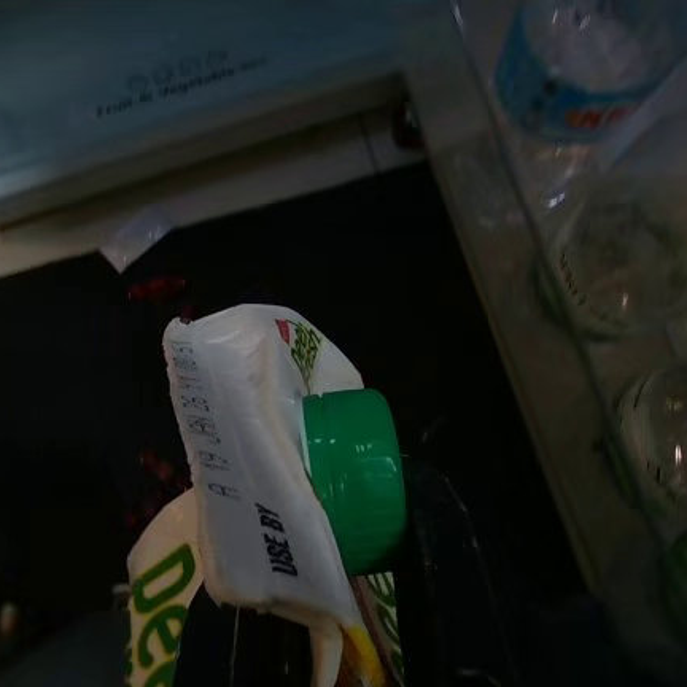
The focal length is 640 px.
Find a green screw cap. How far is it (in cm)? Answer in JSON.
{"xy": [352, 479], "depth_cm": 8.5}
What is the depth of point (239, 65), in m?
0.572
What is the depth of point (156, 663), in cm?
11.6
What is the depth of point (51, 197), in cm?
64.4
